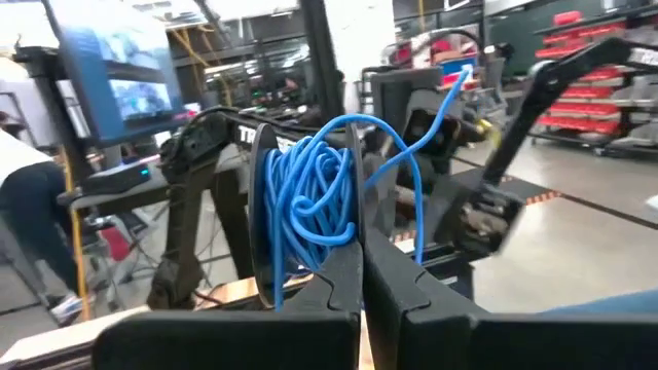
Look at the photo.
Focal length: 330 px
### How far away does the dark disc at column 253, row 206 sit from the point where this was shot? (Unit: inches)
4.7

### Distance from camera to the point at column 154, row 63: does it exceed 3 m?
No

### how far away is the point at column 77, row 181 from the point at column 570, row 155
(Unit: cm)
389.7

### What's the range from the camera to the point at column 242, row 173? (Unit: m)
1.080

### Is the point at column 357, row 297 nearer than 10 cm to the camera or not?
Yes

